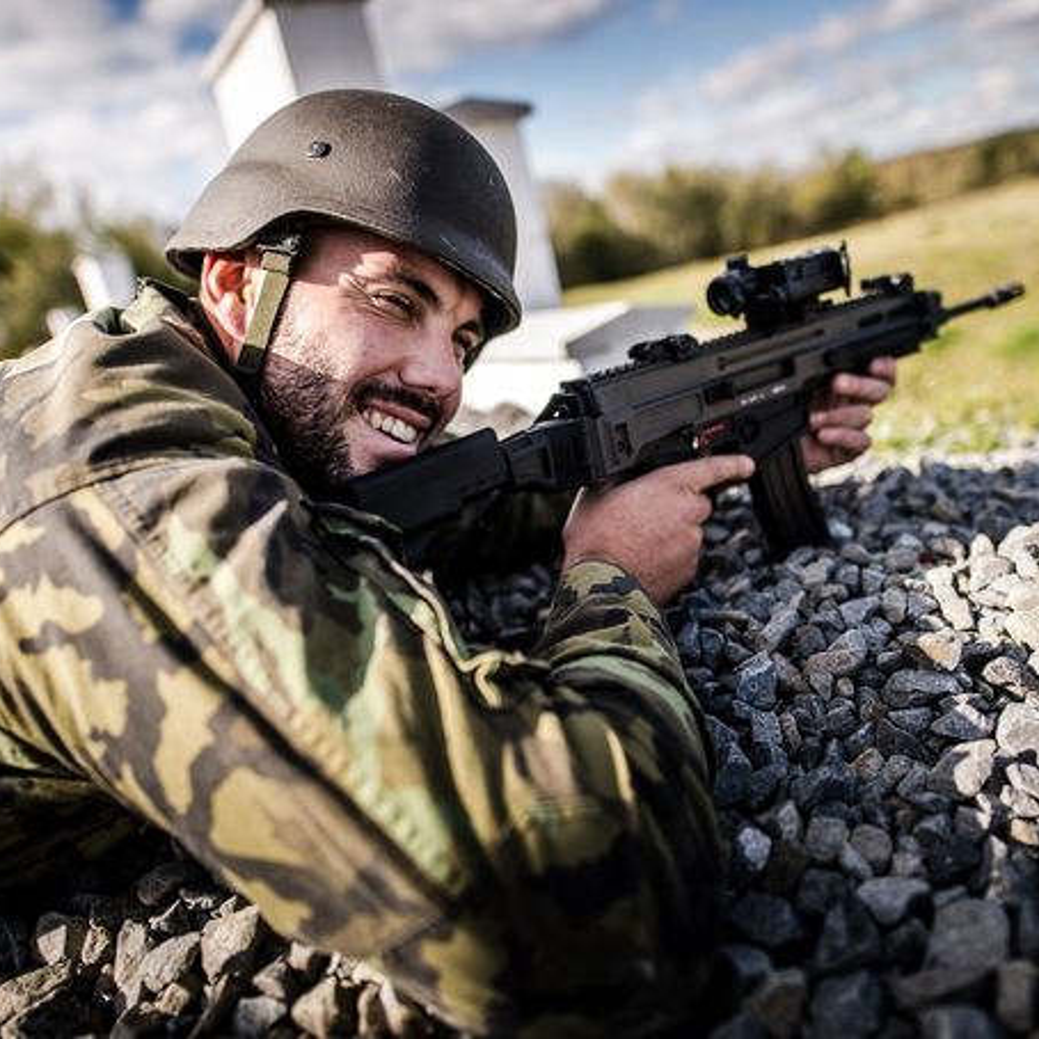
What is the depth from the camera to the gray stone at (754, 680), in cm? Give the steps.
Edges: (758, 653), (758, 708)
Real span across the view ~ 6.2 cm
Apparent span = 708 - 653 = 55 px
Focal length ~ 930 px
Depth = focal length * real span / apparent span = 930 * 6.2 / 55 = 104.8 cm
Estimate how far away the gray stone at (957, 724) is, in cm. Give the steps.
Edges: (936, 719), (992, 733)
Real span across the view ~ 5.9 cm
Apparent span = sqrt((992 - 936)**2 + (733 - 719)**2) = 58 px
Depth = focal length * real span / apparent span = 930 * 5.9 / 58 = 94.6 cm
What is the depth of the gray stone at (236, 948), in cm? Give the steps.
Edges: (235, 911), (235, 974)
Real span across the view ~ 5.8 cm
Apparent span = 974 - 911 = 63 px
Depth = focal length * real span / apparent span = 930 * 5.8 / 63 = 85.6 cm
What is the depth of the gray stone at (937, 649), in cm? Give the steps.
Edges: (906, 647), (963, 647)
Real span across the view ~ 6.4 cm
Apparent span = 963 - 906 = 57 px
Depth = focal length * real span / apparent span = 930 * 6.4 / 57 = 104.4 cm
